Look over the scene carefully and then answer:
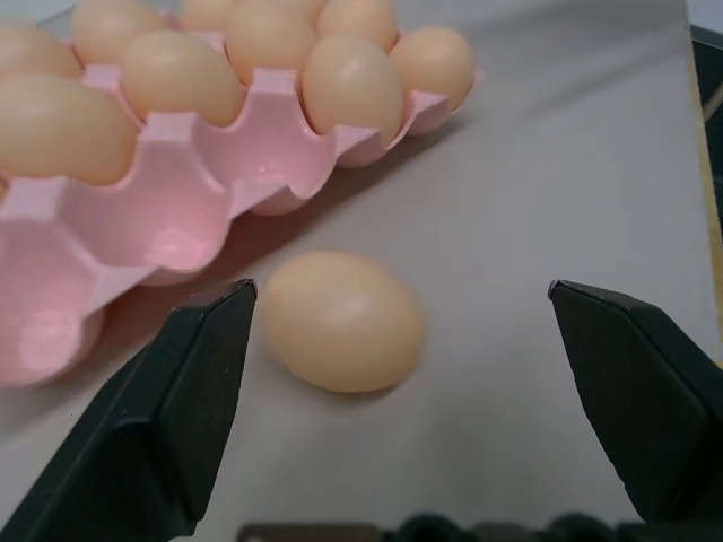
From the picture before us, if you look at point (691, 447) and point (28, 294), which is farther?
point (28, 294)

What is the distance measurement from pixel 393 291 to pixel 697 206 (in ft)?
0.538

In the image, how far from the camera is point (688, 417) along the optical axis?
6.2 centimetres

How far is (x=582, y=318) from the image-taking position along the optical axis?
0.091 metres

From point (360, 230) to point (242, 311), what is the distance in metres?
0.087

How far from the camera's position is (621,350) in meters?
0.077

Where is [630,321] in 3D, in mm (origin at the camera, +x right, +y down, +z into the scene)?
(46, 8, 75)

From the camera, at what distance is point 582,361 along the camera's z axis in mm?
91

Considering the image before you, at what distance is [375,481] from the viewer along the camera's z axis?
11.4cm

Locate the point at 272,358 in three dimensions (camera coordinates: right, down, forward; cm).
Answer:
(-2.7, 2.6, 13.5)

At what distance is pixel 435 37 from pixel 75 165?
14.8 cm

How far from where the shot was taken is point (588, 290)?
9.2cm

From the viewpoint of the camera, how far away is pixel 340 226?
0.571 ft

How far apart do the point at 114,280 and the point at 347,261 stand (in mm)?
62

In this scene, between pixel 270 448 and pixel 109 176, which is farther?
pixel 109 176

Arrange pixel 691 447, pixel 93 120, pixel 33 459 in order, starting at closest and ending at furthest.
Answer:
pixel 691 447, pixel 33 459, pixel 93 120

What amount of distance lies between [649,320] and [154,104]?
0.524ft

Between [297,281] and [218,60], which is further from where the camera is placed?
[218,60]

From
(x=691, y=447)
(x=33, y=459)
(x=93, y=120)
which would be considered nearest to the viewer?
(x=691, y=447)

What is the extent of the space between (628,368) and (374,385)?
0.065m

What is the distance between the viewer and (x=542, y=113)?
23.6 centimetres

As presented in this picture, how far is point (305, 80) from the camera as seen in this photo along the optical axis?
0.560 feet

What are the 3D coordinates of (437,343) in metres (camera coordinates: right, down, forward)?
(0.024, 0.022, 0.139)
